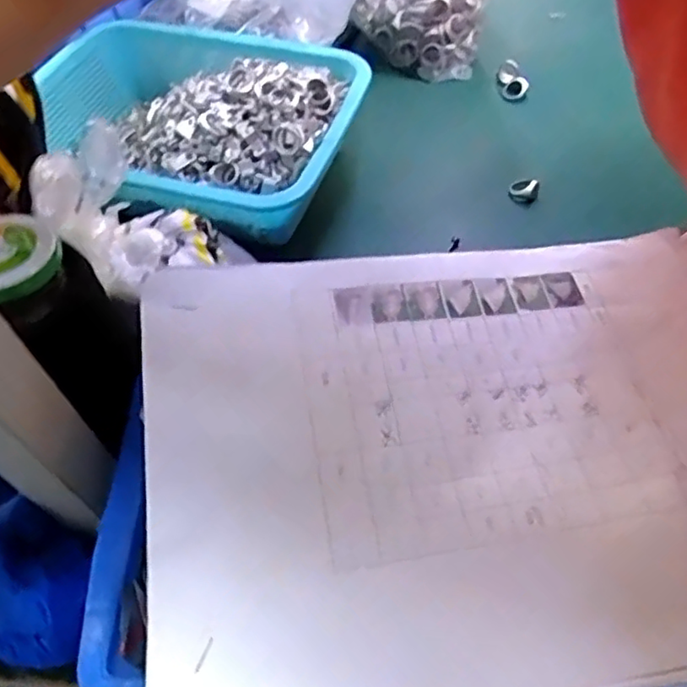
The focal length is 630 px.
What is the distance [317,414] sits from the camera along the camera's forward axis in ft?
0.93

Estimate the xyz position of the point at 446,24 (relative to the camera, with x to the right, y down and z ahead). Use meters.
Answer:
(0.095, -0.294, 0.575)

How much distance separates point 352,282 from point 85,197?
16.9 cm

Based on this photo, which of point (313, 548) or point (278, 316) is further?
point (278, 316)

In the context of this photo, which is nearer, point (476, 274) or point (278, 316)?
point (278, 316)

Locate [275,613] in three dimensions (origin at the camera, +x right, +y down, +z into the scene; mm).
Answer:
(-26, 104, 241)

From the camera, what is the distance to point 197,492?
0.855ft

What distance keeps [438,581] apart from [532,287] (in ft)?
0.54

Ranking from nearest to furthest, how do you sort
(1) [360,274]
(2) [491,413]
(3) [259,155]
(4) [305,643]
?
(4) [305,643]
(2) [491,413]
(1) [360,274]
(3) [259,155]

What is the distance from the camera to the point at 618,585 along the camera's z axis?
0.818 feet

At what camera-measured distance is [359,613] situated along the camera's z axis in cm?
24.0

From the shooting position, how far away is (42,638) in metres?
0.29

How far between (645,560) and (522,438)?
0.07 meters

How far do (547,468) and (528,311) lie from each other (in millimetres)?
87

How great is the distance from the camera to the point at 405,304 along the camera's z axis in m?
0.32

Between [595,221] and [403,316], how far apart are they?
0.808 feet

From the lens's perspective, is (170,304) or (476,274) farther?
(476,274)

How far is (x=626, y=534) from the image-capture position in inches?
10.32

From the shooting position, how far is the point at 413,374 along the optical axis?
0.30 m

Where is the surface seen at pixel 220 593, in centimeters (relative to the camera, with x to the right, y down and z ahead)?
(-4.8, 9.8, 24.4)

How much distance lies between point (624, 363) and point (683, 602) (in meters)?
0.12

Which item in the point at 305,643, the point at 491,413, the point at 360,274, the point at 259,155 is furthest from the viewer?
the point at 259,155

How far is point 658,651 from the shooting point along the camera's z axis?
23.2cm
